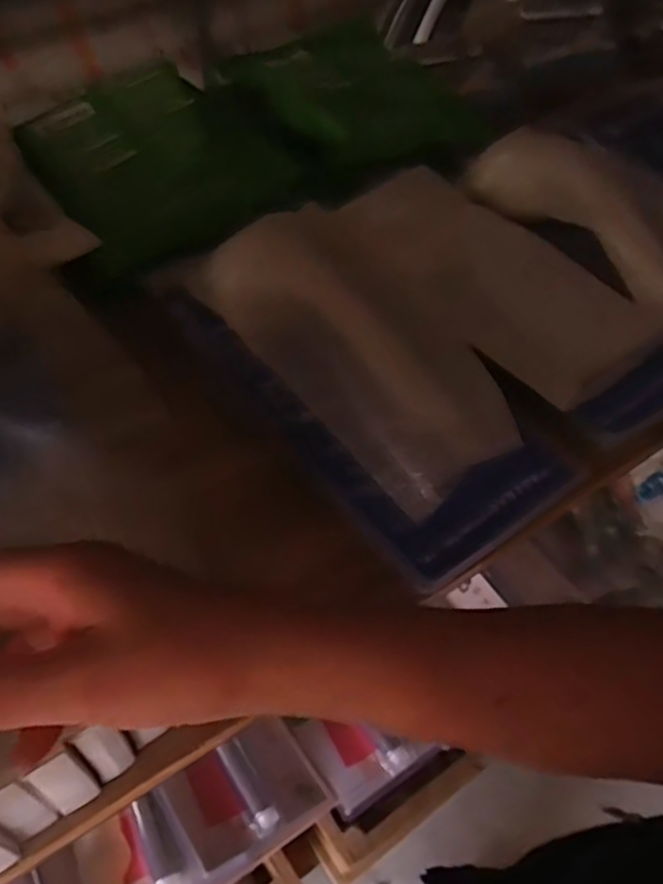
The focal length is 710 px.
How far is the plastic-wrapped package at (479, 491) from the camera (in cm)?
46.5
